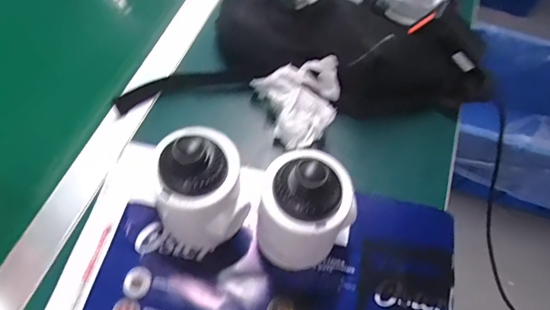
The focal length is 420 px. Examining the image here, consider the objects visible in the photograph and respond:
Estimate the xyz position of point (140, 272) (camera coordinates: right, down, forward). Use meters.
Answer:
(-0.123, 0.107, 0.388)

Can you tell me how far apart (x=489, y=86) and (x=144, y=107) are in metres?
0.400

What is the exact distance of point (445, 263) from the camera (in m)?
0.411

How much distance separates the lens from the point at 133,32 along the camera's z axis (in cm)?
60.7

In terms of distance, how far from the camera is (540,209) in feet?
3.502

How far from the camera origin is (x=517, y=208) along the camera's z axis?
3.569 ft

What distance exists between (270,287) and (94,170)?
0.214 meters

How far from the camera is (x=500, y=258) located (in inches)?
44.58

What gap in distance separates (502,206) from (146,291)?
101.0 cm

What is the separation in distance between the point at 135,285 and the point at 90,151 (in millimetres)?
150

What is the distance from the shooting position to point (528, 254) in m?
1.122

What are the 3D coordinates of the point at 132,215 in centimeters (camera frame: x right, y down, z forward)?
(-13.9, 5.9, 41.3)

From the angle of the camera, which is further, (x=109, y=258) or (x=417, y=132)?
(x=417, y=132)

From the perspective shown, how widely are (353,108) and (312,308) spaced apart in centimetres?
23.8

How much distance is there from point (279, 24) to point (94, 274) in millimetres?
318

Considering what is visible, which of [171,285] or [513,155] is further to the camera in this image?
[513,155]

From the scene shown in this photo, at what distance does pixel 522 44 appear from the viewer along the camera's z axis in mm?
819

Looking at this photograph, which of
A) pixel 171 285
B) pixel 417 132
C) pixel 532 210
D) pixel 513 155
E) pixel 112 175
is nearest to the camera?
pixel 171 285

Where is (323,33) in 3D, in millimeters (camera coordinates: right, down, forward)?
(51, -128, 444)

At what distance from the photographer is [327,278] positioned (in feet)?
1.306

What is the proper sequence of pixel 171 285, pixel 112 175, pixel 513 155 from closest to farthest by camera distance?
pixel 171 285, pixel 112 175, pixel 513 155

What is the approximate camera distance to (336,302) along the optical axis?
1.267 ft

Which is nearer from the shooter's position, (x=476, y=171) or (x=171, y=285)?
(x=171, y=285)
